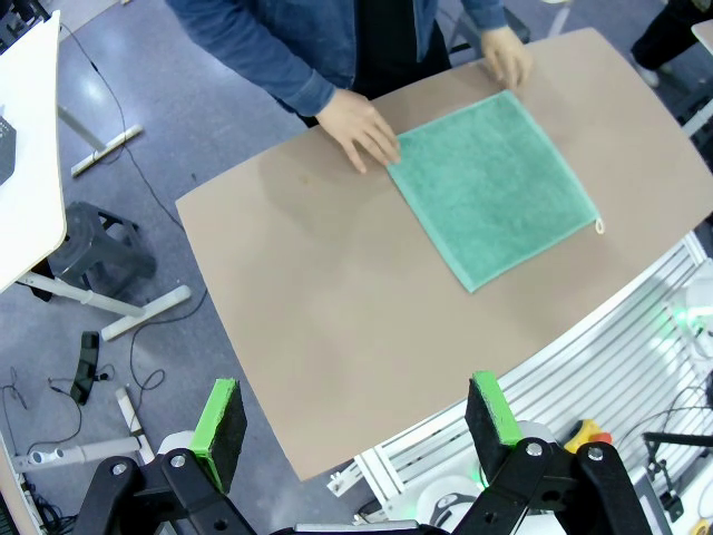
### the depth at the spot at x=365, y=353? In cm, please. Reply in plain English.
Close to 68.3 cm.

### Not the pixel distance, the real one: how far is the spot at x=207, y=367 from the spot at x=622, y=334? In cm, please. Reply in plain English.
roughly 148.9 cm

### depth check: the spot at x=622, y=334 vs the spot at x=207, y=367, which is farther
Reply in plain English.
The spot at x=207, y=367 is the farther one.

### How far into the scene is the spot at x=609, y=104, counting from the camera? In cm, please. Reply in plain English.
I'd estimate 79.1 cm.

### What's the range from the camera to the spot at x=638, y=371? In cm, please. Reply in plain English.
76.9 cm.

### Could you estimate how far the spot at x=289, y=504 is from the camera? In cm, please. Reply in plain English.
It's 140.8 cm away.

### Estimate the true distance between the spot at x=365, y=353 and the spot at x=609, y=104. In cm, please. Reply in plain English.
~82.6 cm

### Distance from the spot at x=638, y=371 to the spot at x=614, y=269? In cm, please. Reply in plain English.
They're about 29.2 cm apart.

